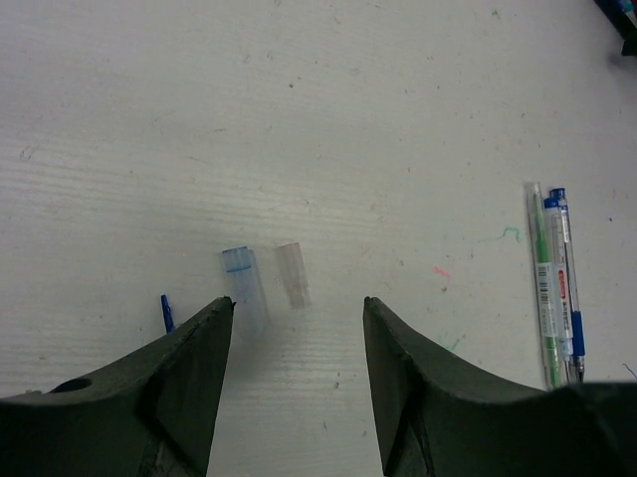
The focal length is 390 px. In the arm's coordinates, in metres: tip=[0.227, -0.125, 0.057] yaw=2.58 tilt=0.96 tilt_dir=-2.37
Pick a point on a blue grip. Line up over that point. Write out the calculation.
Blue grip: at (575, 317)
Going straight down, the gripper lands at: (275, 297)
Error right in the picture ≈ 0.200 m
Error up in the picture ≈ -0.018 m
Picture right, in the arm's axes = (cos(yaw), sin(yaw)) = (cos(2.58), sin(2.58)) = (-0.846, 0.533)
Picture up, in the arm's axes = (-sin(yaw), cos(yaw)) = (-0.533, -0.846)
Move = error right * picture right + error up * picture up = 0.200 * (-0.846, 0.533) + (-0.018) * (-0.533, -0.846) = (-0.160, 0.122) m
New position = tip + move = (0.227, -0.125) + (-0.160, 0.122) = (0.067, -0.003) m
Distance to move = sqrt((-0.160)^2 + 0.122^2) = 0.201 m
Lined up to begin with (within 0.02 m)? 0.201 >= 0.02, so no
